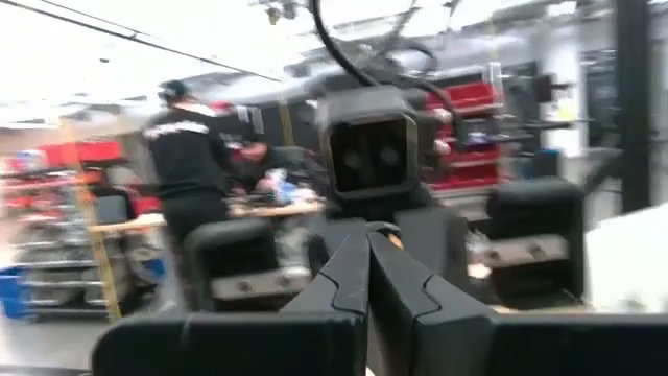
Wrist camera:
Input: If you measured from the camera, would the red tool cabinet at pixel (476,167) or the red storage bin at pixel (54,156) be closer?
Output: The red storage bin.
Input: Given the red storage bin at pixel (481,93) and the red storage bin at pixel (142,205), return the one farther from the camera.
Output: The red storage bin at pixel (481,93).
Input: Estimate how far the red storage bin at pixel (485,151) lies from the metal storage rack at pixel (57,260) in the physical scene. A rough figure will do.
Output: About 431cm.
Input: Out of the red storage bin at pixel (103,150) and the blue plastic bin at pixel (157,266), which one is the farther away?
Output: The blue plastic bin.
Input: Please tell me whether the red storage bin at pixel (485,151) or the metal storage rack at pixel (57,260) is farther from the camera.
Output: The red storage bin.
